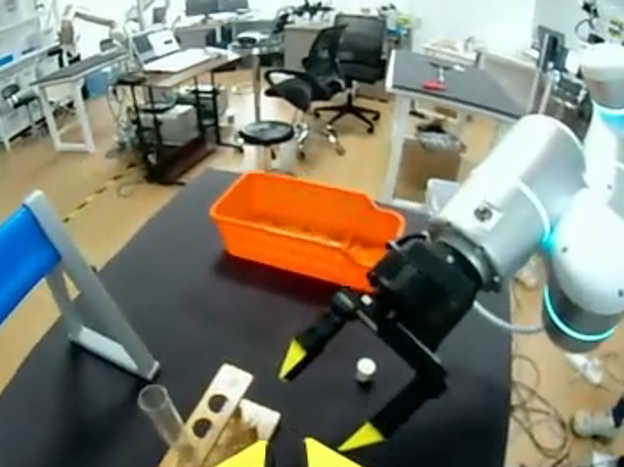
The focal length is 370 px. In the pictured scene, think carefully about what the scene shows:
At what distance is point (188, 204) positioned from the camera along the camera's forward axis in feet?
2.444

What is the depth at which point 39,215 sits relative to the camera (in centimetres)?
28.9

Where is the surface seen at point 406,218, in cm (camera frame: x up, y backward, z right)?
(3.4, -74.1, 19.1)

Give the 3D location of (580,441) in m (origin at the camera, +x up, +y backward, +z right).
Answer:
(-0.761, -1.047, 1.126)

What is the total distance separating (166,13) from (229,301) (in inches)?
123.96

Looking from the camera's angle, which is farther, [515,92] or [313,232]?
[515,92]

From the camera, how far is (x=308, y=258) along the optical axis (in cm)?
56.6

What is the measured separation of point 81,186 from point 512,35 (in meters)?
5.109

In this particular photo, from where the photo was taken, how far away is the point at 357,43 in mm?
2959

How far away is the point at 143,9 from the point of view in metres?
2.472

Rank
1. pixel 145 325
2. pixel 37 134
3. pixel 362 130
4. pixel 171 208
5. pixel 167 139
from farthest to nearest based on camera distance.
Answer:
pixel 37 134 > pixel 362 130 > pixel 167 139 > pixel 171 208 > pixel 145 325

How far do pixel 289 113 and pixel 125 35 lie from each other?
157.6cm

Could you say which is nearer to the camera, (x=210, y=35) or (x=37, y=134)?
(x=37, y=134)

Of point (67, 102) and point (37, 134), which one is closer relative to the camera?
point (37, 134)

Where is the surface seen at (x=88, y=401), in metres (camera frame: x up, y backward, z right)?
(-0.211, -0.393, -0.296)

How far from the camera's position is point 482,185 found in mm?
313

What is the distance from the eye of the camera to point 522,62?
392.3 cm

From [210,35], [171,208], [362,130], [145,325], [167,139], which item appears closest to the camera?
[145,325]

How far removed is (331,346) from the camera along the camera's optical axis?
49.2 centimetres

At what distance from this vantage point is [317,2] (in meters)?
4.041

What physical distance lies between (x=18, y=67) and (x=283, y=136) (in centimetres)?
367.5

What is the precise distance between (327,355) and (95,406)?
323mm

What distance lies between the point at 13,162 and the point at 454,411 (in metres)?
4.028
